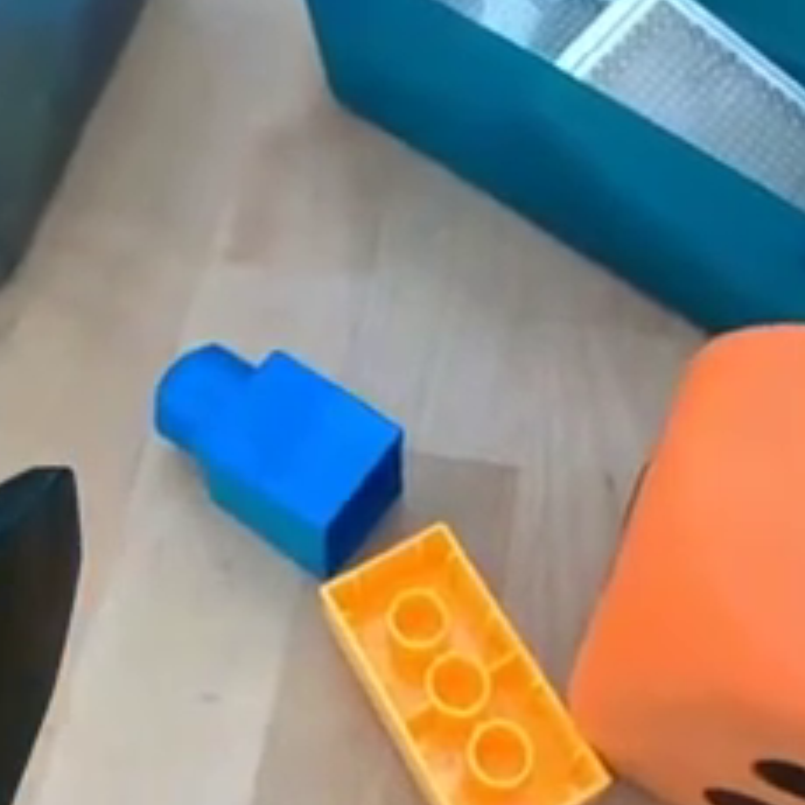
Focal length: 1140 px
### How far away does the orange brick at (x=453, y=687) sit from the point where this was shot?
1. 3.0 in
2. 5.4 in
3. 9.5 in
3

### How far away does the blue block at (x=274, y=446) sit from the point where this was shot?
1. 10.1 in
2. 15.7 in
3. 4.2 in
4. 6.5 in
1

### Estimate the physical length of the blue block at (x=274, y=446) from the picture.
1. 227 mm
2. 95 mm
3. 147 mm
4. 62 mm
4

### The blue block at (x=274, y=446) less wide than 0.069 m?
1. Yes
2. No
1

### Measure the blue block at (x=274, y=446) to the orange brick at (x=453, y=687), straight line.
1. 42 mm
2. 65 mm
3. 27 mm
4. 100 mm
2

